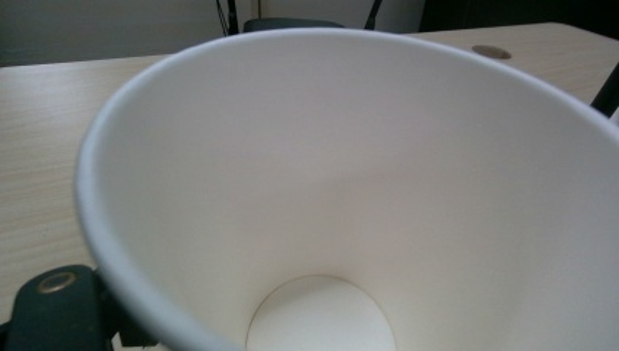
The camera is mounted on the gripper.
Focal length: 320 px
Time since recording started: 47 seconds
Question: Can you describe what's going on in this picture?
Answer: The camera looks down into an empty white cup that fills most of the view. It appears above a light wood-coloured table, with a dark gripper part at the lower left. Some dark shapes and a grey surface are visible in the background.

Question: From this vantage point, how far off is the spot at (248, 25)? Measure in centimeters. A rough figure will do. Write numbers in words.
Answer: One hundred seventeen centimetres

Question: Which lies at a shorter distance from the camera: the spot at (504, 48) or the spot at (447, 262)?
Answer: The spot at (447, 262)

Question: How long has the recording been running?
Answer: 47 seconds

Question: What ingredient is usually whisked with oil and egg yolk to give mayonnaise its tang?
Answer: Vinegar or lemon juice

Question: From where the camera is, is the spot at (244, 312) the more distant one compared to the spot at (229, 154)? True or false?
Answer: True

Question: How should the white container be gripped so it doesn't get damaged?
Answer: Gently, without squeezing the sides hard.

